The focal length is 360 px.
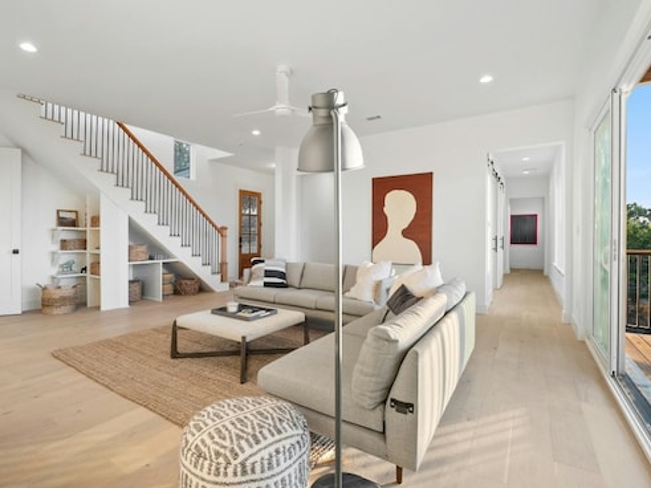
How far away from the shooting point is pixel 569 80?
4112 mm

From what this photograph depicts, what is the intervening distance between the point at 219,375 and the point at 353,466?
1407 millimetres

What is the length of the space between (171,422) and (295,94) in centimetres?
358

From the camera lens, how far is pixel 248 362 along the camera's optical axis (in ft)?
10.3

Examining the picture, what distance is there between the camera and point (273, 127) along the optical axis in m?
5.52

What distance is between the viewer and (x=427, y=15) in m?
2.80

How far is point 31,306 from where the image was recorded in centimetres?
504

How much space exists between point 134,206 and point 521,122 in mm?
5763

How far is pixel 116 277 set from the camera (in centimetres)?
526

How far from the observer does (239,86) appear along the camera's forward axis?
399 centimetres

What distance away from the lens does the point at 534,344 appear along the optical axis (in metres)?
3.87

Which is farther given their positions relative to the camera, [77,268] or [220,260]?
[220,260]

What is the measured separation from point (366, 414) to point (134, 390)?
1.82 meters

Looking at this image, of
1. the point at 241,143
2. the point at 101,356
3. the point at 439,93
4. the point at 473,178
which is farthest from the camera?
the point at 241,143

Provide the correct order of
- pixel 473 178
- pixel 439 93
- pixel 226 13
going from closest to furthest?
1. pixel 226 13
2. pixel 439 93
3. pixel 473 178

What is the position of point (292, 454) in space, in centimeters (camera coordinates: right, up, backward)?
(-13, -77, -131)

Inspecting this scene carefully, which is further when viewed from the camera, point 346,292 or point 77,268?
point 77,268

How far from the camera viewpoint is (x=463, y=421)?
90.4 inches

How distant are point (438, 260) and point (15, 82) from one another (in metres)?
5.87

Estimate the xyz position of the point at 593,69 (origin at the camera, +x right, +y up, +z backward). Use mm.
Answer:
(2360, 1554, -3358)

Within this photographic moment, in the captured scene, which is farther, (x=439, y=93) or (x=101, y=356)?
(x=439, y=93)

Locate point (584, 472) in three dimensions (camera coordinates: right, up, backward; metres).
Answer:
(1.23, -1.09, -1.85)

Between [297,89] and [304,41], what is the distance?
961 millimetres
